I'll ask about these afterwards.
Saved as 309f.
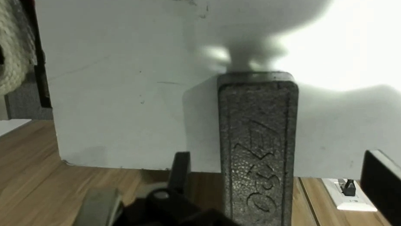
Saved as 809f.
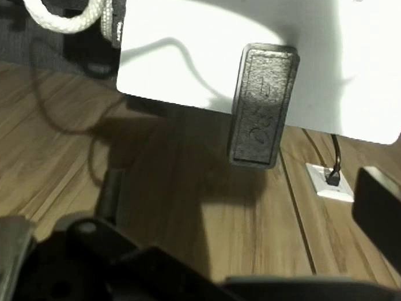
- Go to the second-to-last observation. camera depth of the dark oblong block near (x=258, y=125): 8 inches.
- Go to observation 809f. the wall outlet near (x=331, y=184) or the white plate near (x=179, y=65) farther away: The wall outlet.
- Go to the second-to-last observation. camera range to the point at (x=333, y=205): 26 inches.
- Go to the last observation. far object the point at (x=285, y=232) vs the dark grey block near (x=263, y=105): The point at (x=285, y=232).
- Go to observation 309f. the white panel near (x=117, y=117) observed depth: 10 inches.
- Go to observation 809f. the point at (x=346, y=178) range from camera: 40 inches.
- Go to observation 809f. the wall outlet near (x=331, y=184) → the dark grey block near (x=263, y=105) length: 24 inches.
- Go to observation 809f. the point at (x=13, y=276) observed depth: 4 inches.
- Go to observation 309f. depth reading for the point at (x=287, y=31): 8 inches.
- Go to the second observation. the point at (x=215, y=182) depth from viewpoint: 35 inches.
